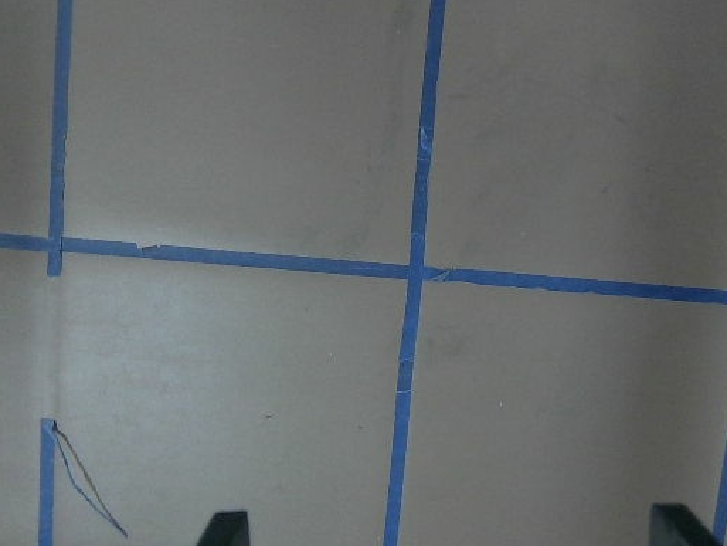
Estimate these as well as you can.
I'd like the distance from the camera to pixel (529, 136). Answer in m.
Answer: 0.442 m
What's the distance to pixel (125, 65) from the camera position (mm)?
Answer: 445 mm
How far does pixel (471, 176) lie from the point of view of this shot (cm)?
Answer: 44.6 cm
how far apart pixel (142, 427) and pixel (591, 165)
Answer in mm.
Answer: 361 mm
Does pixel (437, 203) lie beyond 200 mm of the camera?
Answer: yes
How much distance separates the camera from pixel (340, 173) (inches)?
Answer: 17.6 in
